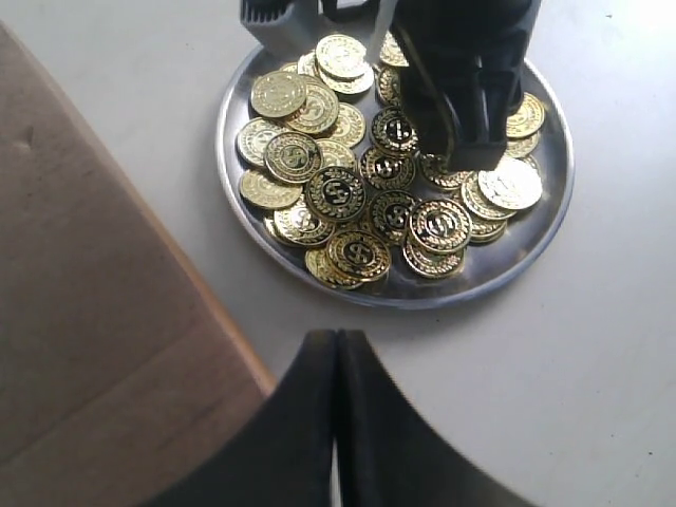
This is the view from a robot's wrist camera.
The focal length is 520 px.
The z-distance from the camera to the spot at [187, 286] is 16.0 centimetres.
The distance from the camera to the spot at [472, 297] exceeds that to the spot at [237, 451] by 18.6 centimetres.
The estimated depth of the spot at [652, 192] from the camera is 30.1 centimetres.
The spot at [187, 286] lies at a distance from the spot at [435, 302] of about 13.5 centimetres.
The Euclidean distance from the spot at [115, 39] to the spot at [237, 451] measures 32.6 centimetres.
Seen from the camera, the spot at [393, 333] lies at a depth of 26.1 centimetres.
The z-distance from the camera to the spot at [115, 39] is 33.1 centimetres.
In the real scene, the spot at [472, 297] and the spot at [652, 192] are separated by 13.4 centimetres, point to point.
